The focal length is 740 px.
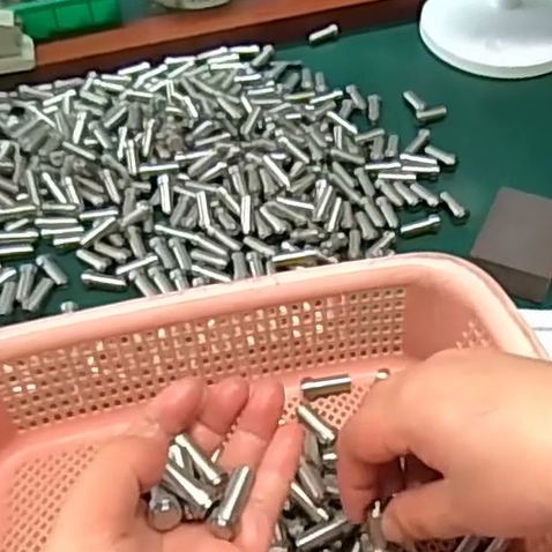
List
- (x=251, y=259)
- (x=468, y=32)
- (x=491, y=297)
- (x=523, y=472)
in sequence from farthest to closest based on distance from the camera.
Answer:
1. (x=468, y=32)
2. (x=251, y=259)
3. (x=491, y=297)
4. (x=523, y=472)

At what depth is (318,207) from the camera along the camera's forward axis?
487mm

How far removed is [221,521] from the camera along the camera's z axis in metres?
0.26

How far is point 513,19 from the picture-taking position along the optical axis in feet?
2.04

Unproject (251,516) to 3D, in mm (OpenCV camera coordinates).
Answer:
(-8, 85, 267)

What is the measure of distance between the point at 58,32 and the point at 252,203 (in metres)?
0.24

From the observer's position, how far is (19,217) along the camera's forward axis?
0.50m

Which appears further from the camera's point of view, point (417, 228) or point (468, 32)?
point (468, 32)

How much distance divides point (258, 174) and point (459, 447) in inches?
11.41

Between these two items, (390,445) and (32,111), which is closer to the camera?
(390,445)

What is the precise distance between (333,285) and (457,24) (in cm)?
36.1

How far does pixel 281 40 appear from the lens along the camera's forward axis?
63.2 centimetres

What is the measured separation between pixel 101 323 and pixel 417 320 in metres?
0.16

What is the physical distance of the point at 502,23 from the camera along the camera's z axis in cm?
61.9

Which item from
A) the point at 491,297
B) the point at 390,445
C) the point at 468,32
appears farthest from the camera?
the point at 468,32

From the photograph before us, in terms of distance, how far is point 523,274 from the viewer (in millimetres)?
443

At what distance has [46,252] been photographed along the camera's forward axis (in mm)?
479

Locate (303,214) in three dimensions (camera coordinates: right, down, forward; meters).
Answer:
(0.018, -0.041, 0.483)

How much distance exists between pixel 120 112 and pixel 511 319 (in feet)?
1.09

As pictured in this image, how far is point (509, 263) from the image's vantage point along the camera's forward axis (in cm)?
44.4

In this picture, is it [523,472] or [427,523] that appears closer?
[523,472]

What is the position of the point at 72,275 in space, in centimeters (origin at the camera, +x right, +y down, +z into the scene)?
(-12.6, -0.1, 47.0)

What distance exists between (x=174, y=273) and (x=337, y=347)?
11.7 centimetres
